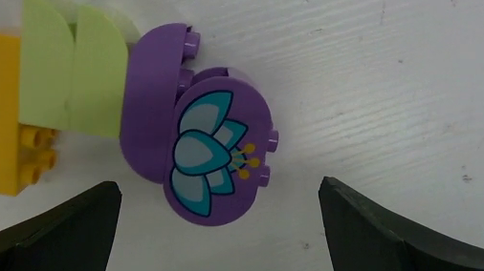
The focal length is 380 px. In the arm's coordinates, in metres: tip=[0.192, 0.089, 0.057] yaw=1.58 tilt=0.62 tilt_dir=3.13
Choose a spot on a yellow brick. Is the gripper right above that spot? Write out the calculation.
Yellow brick: pixel (11, 154)
Spot straight below the gripper: (219, 182)
Error right in the picture ≈ -0.082 m
Error up in the picture ≈ 0.014 m
Picture right, in the arm's axes = (cos(yaw), sin(yaw)) = (cos(1.58), sin(1.58)) = (-0.009, 1.000)
Picture up, in the arm's axes = (-sin(yaw), cos(yaw)) = (-1.000, -0.009)
Move = error right · picture right + error up · picture up = -0.082 · (-0.009, 1.000) + 0.014 · (-1.000, -0.009) = (-0.013, -0.082) m
Target = tip + move = (0.192, 0.089) + (-0.013, -0.082) = (0.179, 0.007) m
Length of the move = √((-0.013)² + (-0.082)²) = 0.083 m
Lined up (within 0.02 m)? 0.083 ≥ 0.02, so no
